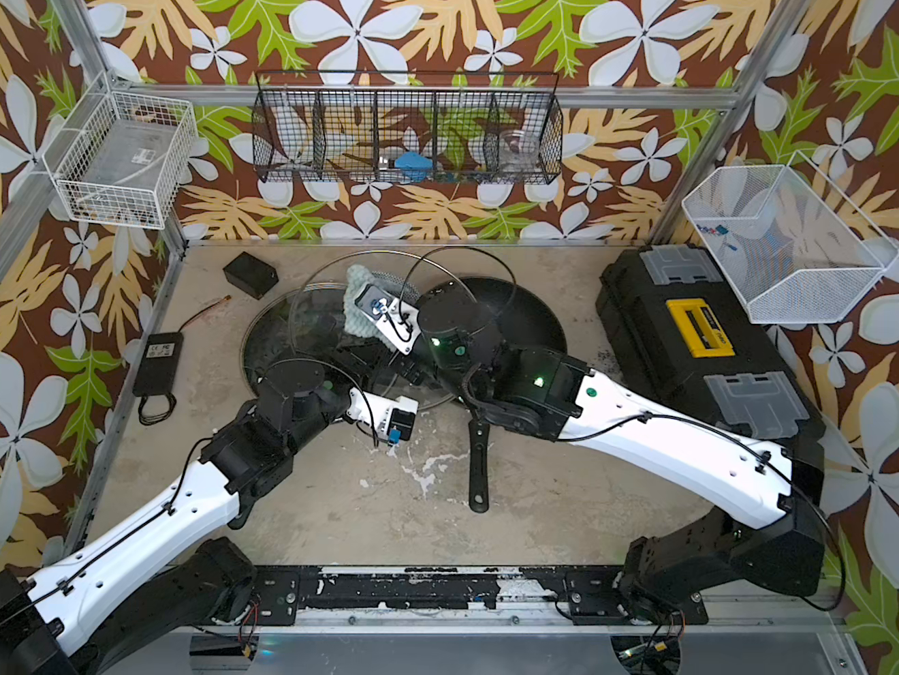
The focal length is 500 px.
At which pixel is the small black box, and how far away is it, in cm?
(245, 271), 114.6 cm
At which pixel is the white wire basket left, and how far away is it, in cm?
(122, 158), 87.1 cm
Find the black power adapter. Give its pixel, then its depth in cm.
(159, 365), 100.1 cm
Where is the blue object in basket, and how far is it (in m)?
(415, 165), 0.952 m
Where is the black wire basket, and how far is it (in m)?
(439, 129), 0.996 m
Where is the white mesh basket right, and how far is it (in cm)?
(794, 249), 83.2 cm
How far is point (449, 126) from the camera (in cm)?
99.5
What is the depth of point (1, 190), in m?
0.698
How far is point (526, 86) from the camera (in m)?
0.950
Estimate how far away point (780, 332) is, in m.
0.867
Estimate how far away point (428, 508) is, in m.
0.846
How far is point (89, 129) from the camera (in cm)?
85.3
